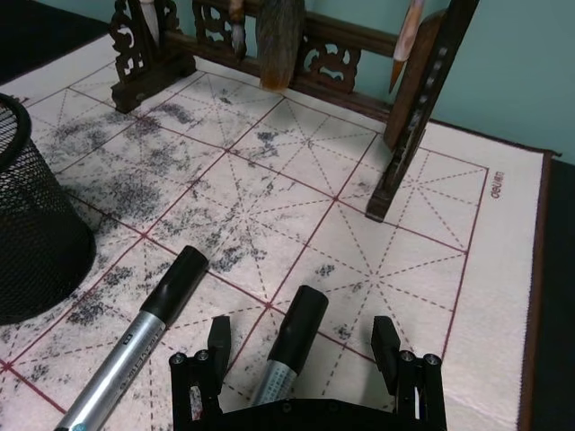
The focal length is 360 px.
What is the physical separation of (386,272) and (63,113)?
31.8cm

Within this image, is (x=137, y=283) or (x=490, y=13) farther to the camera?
(x=490, y=13)

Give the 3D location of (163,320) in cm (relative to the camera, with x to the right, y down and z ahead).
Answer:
(-6.6, 5.7, 19.2)

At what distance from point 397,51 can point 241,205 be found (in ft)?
0.472

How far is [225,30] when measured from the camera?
0.278 metres

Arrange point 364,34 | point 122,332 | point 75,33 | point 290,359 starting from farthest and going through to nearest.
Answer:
point 75,33, point 364,34, point 122,332, point 290,359

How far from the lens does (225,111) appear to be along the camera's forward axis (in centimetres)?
33.6

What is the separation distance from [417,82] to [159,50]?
224mm

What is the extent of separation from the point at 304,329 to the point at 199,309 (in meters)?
0.065

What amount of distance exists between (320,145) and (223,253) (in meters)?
0.136

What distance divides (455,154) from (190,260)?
0.242 m

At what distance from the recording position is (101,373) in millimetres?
170

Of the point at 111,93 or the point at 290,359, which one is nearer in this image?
the point at 290,359

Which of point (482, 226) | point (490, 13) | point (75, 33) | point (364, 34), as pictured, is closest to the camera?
point (364, 34)

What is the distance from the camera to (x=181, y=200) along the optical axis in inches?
10.30

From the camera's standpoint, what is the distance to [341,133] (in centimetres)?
32.4

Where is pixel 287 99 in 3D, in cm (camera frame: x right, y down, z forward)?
(0.2, -11.7, 35.4)

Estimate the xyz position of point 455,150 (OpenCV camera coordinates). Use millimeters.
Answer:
(152, -59, 314)

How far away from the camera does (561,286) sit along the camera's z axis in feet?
0.737

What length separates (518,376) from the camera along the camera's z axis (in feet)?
0.617

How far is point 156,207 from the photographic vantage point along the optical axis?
256 millimetres

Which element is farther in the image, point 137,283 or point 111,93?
point 111,93

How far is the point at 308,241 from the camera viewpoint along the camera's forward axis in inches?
9.59
